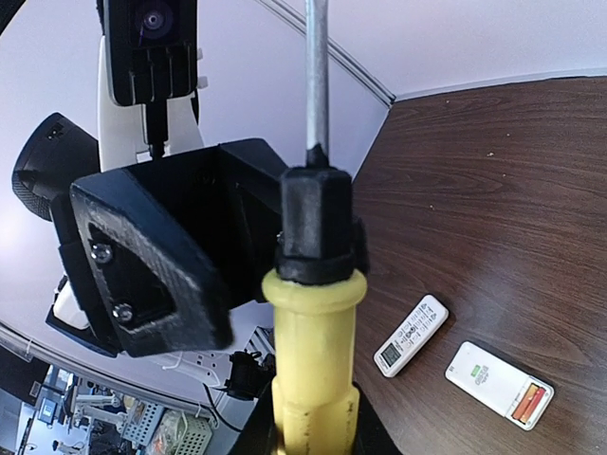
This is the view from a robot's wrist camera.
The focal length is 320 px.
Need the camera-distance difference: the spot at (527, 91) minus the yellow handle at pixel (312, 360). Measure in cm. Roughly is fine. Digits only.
40
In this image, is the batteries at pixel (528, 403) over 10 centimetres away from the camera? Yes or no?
yes
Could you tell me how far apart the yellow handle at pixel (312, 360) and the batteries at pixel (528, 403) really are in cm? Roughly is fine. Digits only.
36
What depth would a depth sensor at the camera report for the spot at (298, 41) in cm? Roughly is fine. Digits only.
73
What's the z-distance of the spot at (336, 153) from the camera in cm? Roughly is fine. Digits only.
81
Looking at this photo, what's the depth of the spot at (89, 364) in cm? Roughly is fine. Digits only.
61
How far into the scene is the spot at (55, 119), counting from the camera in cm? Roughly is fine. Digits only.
14
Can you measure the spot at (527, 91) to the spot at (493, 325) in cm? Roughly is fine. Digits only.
42
